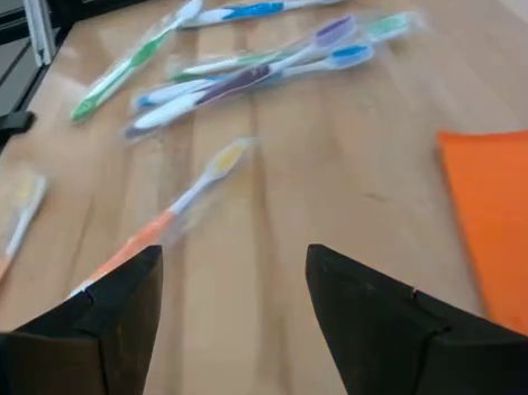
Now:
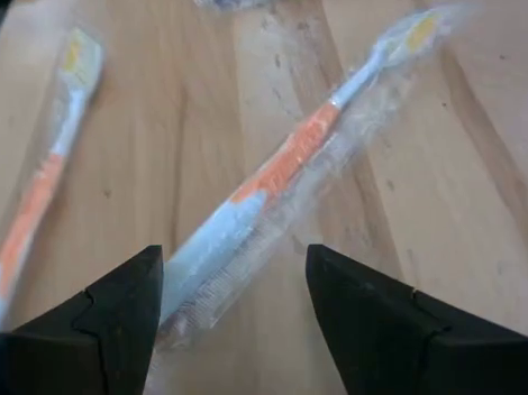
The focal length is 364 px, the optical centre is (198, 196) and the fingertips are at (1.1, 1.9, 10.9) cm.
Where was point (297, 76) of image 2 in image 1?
[161, 189]
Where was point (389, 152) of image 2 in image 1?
[198, 243]
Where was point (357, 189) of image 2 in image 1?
[176, 270]
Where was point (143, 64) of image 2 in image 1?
[71, 187]
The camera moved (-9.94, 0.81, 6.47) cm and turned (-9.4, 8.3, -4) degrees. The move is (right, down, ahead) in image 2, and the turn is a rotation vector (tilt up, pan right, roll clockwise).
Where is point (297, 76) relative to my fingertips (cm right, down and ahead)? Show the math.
Same point in image 1: (161, 189)
Lens distortion: small
Without the rotation = (161, 189) rotated by (9.4, -8.3, 4) degrees = (108, 123)
Disparity in x = 108 − 297 = -189 px
Pixels from centre = 108 − 198 = -90 px
Depth = (focal length × move right − pixels from centre × move ahead) / disparity = (364 × (-9.94) − (-90) × 6.47) / (-189) = (-3618.16 − (-582.3)) / (-189) = -3035.86 / (-189) = 16.1 cm
Right of the camera = (x − centre x) × depth / focal length = (297 − 198) × 16.1 / 364 = 4.4 cm
Down from the camera = (y − centre y) × depth / focal length = (76 − 196) × 16.1 / 364 = -5.3 cm
Offset = (right, down, depth) − fingertips = (4.4, -5.3, 16.1) − (1.1, 1.9, 10.9) = (3.3, -7.2, 5.2) cm
Between the fingers? no
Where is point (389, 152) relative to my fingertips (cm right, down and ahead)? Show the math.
Same point in image 1: (198, 243)
Lens distortion: small
Without the rotation = (198, 243) rotated by (9.4, -8.3, 4) degrees = (144, 181)
Disparity in x = 144 − 389 = -245 px
Pixels from centre = 144 − 198 = -54 px
Depth = (focal length × move right − pixels from centre × move ahead) / disparity = (364 × (-9.94) − (-54) × 6.47) / (-245) = (-3618.16 − (-349.38)) / (-245) = -3268.78 / (-245) = 13.3 cm
Right of the camera = (x − centre x) × depth / focal length = (389 − 198) × 13.3 / 364 = 7.0 cm
Down from the camera = (y − centre y) × depth / focal length = (152 − 196) × 13.3 / 364 = -1.6 cm
Offset = (right, down, depth) − fingertips = (7.0, -1.6, 13.3) − (1.1, 1.9, 10.9) = (5.9, -3.5, 2.4) cm
Between the fingers? no
